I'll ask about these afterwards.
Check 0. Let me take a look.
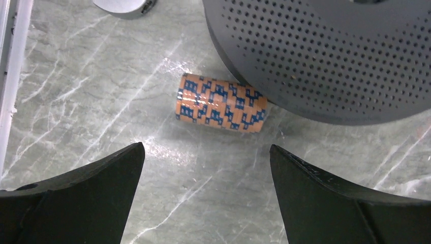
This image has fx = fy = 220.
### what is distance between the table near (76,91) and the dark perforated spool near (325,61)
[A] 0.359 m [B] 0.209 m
[B] 0.209 m

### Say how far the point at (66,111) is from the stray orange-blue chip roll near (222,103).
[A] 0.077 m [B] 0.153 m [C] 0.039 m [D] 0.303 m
[B] 0.153 m

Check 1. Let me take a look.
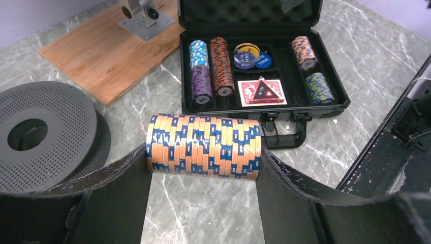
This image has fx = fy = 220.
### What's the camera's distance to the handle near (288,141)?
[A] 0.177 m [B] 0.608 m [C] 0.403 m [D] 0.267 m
[C] 0.403 m

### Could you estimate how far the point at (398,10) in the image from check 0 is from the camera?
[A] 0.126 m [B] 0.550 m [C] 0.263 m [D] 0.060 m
[A] 0.126 m

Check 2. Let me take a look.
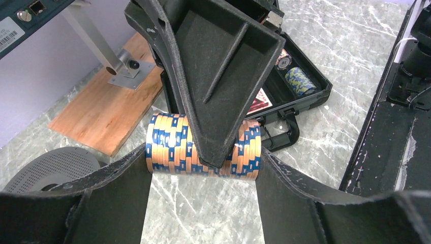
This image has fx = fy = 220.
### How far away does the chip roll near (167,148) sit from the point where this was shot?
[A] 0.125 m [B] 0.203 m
[A] 0.125 m

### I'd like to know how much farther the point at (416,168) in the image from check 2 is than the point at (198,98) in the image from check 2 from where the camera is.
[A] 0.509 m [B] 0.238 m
[B] 0.238 m

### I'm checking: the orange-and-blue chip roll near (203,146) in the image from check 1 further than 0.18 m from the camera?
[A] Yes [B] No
[B] No

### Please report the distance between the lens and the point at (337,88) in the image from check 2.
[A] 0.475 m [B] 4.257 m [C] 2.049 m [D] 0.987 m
[A] 0.475 m

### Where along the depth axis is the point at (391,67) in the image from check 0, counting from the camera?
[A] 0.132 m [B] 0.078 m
[A] 0.132 m

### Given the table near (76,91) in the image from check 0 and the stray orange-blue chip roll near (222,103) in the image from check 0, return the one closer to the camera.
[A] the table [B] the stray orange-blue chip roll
[B] the stray orange-blue chip roll

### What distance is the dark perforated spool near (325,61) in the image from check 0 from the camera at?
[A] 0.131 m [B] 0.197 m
[A] 0.131 m

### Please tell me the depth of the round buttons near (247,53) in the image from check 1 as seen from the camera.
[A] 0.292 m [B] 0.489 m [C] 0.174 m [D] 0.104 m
[B] 0.489 m

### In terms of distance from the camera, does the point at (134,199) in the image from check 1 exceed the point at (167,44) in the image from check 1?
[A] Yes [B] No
[B] No

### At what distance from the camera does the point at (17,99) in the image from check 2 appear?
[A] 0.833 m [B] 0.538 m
[B] 0.538 m

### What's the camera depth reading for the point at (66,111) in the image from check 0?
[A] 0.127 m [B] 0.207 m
[B] 0.207 m

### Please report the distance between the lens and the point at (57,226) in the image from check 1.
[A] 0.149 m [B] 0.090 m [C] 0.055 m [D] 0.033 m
[C] 0.055 m

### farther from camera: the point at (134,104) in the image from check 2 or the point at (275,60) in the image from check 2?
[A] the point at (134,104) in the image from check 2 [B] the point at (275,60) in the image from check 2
[A] the point at (134,104) in the image from check 2

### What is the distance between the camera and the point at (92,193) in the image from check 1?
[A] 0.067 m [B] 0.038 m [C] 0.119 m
[A] 0.067 m

